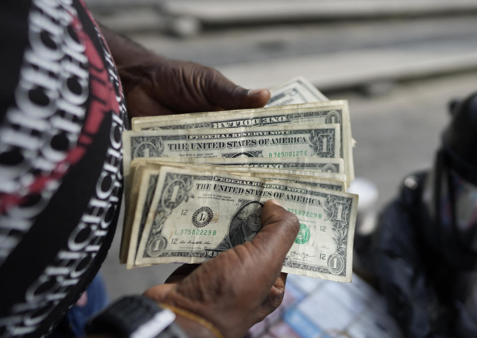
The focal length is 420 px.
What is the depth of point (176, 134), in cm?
32.1
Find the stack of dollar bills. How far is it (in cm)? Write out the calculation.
Pixel: (237, 180)
Edges: (125, 194), (352, 170)
Size in the image = sqrt((352 - 125)^2 + (194 - 170)^2) = 228 px
True size ≈ 17.1 cm
Depth = focal length * true size / size in the image = 420 * 17.1 / 228 = 31.5 cm
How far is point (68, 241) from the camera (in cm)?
20.3
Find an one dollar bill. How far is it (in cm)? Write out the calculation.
Pixel: (157, 164)
Edges: (127, 209), (342, 181)
Size in the image = sqrt((342 - 127)^2 + (209 - 181)^2) = 217 px
True size ≈ 15.3 cm
Depth = focal length * true size / size in the image = 420 * 15.3 / 217 = 29.6 cm
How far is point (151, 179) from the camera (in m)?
0.284
